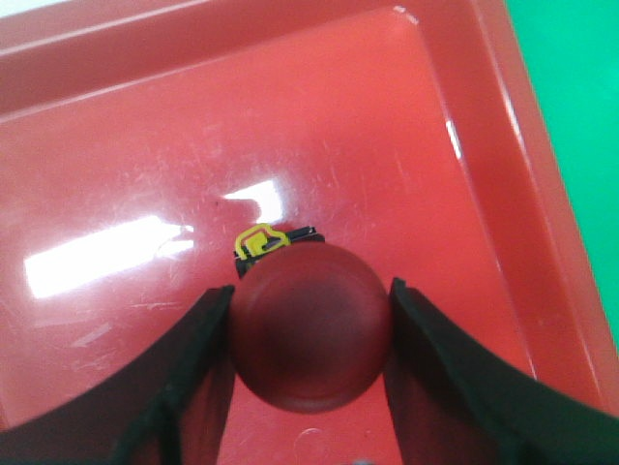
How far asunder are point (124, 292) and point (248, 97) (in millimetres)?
96

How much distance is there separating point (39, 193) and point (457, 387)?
0.579ft

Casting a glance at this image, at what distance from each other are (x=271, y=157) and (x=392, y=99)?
0.201 ft

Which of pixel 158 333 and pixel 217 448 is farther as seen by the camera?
pixel 158 333

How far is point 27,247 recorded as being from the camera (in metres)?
0.187

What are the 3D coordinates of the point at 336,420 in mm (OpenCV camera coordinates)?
(11, 92, 209)

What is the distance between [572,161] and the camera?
231mm

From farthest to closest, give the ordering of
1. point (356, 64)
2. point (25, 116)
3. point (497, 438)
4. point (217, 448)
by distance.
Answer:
1. point (356, 64)
2. point (25, 116)
3. point (217, 448)
4. point (497, 438)

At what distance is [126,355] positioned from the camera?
0.633 feet

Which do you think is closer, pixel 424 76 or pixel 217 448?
pixel 217 448

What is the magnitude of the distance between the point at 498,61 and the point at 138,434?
184 mm

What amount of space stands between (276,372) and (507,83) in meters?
0.149

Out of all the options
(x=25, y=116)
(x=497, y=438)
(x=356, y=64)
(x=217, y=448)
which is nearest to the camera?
(x=497, y=438)

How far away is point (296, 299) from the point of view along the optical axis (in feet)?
0.347

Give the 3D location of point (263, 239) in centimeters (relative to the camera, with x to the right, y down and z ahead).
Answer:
(-1.7, 1.1, 17.3)

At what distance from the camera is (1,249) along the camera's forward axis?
185 millimetres

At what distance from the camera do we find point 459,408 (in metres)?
0.073

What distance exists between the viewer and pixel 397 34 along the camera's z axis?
0.707ft

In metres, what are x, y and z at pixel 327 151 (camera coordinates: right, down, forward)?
(0.008, -0.026, 0.209)

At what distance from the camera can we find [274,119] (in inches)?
8.10

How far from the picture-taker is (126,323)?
0.193 meters

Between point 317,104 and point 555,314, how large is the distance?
135 mm

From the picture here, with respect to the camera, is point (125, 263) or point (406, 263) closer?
point (125, 263)
